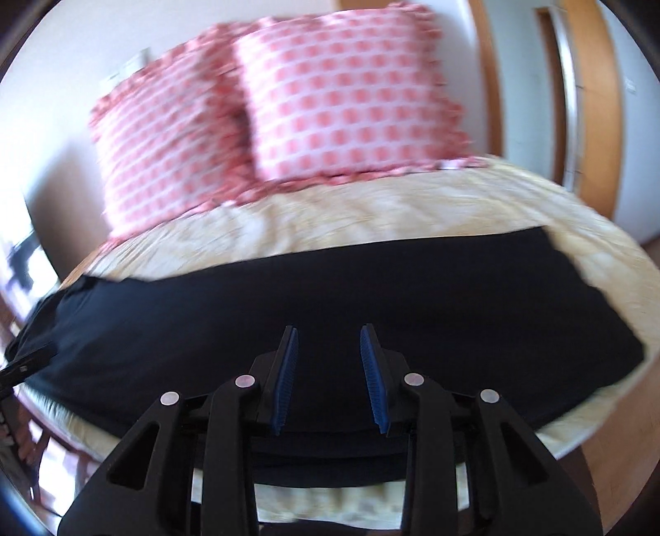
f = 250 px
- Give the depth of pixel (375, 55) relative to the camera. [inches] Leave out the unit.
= 12.5
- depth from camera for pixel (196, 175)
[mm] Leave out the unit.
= 442
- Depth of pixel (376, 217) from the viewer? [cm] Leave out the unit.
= 28.2
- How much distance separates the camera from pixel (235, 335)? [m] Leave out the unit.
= 0.168
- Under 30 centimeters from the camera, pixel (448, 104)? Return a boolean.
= false
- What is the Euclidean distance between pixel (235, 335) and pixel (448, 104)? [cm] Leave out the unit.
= 53.2
